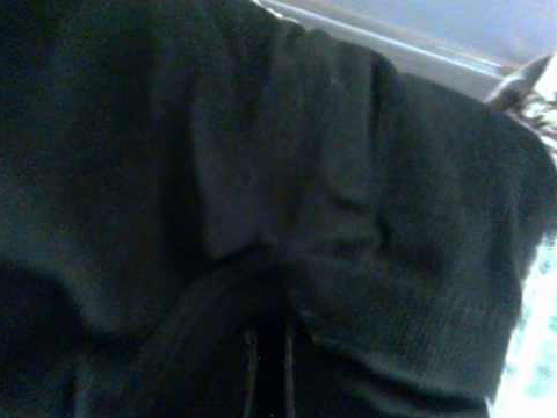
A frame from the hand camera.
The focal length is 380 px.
**Question:** depth from camera for the spot at pixel [110, 295]
Roughly is fine.
**Answer:** The depth is 0.12 m.

**Question:** What distance is the spot at pixel [370, 30] from the camera at? Roughly is fine.
**Answer:** Around 0.19 m.

**Question:** what depth is the spot at pixel [210, 181] at
Roughly is fine.
**Answer:** It's about 0.12 m away.

**Question:** Along the viewing direction, how far away is the spot at pixel [127, 200]? Roughly is fine.
**Answer:** Its depth is about 0.12 m.

**Question:** Say how far the spot at pixel [127, 200] is from the spot at pixel [210, 181]. Roughly is fine.
**Answer:** About 0.03 m apart.

**Question:** please estimate depth for the spot at pixel [230, 204]
Roughly is fine.
**Answer:** Roughly 0.12 m.

